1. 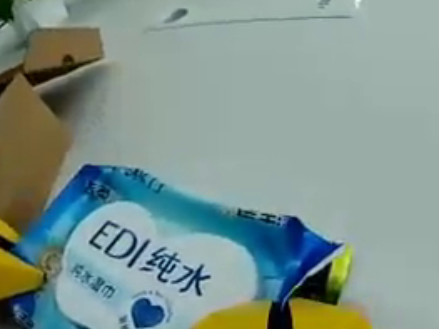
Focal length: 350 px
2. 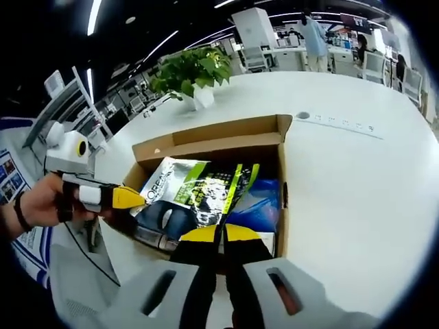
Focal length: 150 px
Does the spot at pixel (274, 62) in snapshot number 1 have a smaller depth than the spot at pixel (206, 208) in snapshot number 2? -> no
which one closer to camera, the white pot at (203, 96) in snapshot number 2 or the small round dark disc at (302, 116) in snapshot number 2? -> the small round dark disc
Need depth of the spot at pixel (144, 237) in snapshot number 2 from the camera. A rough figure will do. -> 0.21 m
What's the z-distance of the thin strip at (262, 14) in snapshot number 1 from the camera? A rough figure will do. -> 0.37 m
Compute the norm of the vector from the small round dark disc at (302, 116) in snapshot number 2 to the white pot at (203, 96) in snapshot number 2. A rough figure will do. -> 0.43 m
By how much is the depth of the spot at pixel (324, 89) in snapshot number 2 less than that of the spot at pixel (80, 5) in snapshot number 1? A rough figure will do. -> 0.37 m
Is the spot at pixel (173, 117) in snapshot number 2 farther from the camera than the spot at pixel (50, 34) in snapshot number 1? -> yes
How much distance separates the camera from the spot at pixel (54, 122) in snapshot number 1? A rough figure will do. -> 0.32 m
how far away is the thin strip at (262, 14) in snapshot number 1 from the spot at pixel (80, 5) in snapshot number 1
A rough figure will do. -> 0.62 m
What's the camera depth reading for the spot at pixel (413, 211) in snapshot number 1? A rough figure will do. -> 0.17 m
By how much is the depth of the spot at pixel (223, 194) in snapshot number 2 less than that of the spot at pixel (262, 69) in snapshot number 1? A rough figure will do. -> 0.14 m
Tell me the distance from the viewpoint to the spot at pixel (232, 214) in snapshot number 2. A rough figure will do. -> 0.16 m
